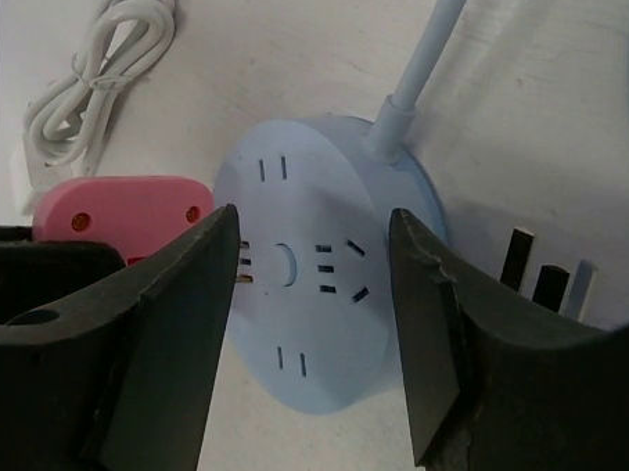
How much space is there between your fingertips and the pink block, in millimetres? 61
